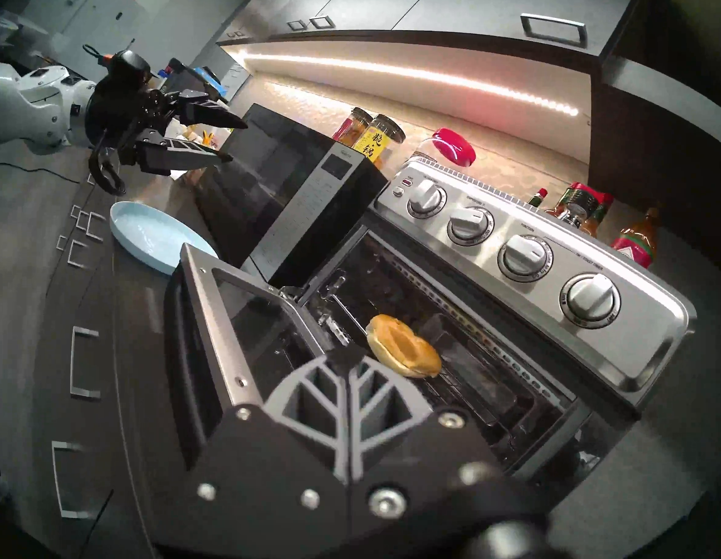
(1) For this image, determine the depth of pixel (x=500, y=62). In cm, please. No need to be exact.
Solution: 50 cm
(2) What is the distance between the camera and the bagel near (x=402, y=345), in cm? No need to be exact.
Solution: 32 cm
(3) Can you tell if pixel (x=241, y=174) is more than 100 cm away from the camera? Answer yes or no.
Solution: no
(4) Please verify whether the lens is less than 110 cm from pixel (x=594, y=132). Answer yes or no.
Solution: yes
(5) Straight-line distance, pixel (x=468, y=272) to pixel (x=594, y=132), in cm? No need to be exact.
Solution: 42 cm
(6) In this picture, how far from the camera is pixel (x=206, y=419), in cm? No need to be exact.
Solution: 20 cm
